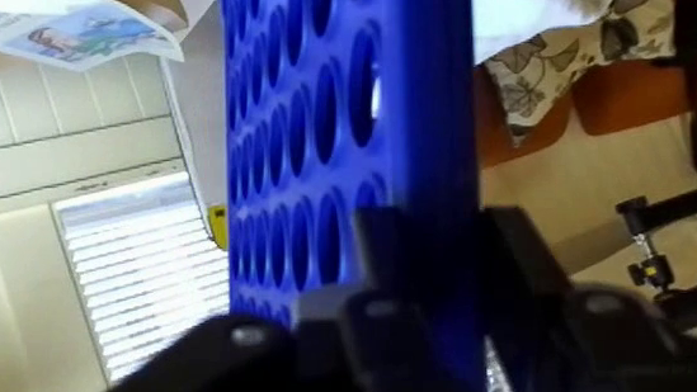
Tell me which of pixel (53, 4) and pixel (37, 204) is more distant from the lens.
For pixel (53, 4) versus pixel (37, 204), the deeper object is pixel (37, 204).
Tell me which of pixel (97, 222) and pixel (524, 146) is more distant from the lens.
For pixel (97, 222) versus pixel (524, 146), the deeper object is pixel (524, 146).
Tell me which of pixel (498, 70) and pixel (650, 138) is more distant from the lens.
For pixel (498, 70) versus pixel (650, 138), the deeper object is pixel (650, 138).
Along the viewing direction, how far away is pixel (182, 127)? I need it in metres. A rough figure will do.
The image puts pixel (182, 127) at a depth of 1.7 m.
Let me check the distance from pixel (650, 138) to pixel (37, 204). I need it in metres. A rough figure will do.
The segment joining pixel (650, 138) and pixel (37, 204) has a length of 1.8 m.
